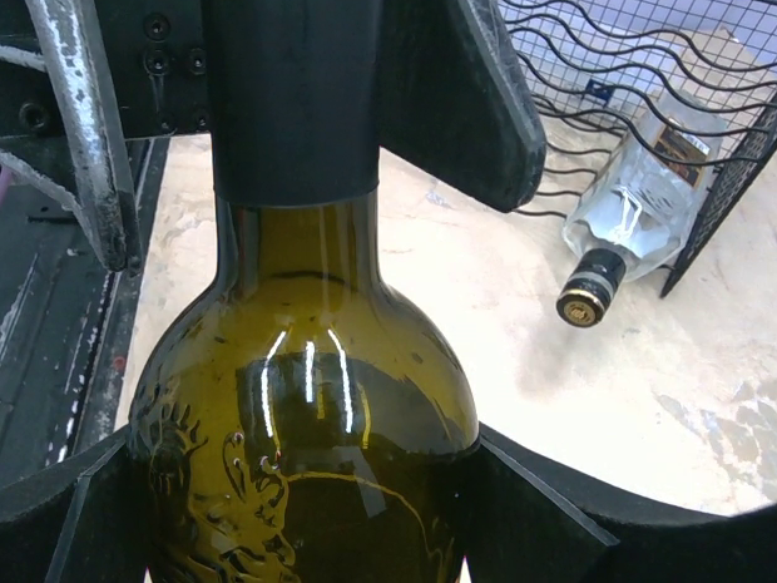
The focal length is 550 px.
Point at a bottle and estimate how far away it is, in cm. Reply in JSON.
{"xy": [628, 225], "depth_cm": 37.4}
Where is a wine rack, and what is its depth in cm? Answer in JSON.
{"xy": [724, 50], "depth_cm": 68.8}
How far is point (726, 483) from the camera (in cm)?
33.1
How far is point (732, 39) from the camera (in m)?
0.699
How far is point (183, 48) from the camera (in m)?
0.139
